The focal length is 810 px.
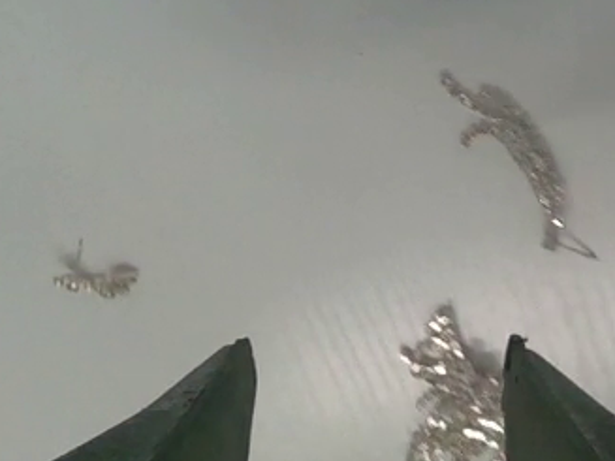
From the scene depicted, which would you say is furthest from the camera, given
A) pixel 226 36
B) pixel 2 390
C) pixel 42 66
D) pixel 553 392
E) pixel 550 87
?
pixel 2 390

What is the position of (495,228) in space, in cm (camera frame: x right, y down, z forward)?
(4.7, 0.0, 20.0)

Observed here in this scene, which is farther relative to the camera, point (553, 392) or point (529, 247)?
point (529, 247)

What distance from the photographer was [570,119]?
184 millimetres

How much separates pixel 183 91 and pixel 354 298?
7.1 centimetres

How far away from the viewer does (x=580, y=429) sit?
9.8 centimetres

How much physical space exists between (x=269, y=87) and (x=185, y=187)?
1.57 inches

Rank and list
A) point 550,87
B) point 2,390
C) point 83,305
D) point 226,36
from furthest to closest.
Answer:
1. point 2,390
2. point 83,305
3. point 226,36
4. point 550,87

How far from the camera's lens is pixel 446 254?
0.21m

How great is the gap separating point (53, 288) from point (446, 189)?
132 millimetres

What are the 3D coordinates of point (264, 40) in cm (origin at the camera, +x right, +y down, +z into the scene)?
(-1.0, -4.7, 20.4)

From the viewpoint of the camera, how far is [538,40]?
18.0cm

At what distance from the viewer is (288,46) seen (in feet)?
0.67

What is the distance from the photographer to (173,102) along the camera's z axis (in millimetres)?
220

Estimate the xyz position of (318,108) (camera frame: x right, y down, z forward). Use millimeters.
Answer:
(3, -30, 206)

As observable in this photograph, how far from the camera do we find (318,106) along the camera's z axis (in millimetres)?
206

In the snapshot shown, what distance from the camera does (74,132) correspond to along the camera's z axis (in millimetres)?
236

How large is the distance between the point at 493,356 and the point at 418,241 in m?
0.04

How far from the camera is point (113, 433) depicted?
102 mm

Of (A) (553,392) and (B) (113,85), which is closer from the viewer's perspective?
(A) (553,392)

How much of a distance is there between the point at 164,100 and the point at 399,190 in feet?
0.22

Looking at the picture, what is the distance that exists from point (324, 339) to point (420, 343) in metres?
0.03
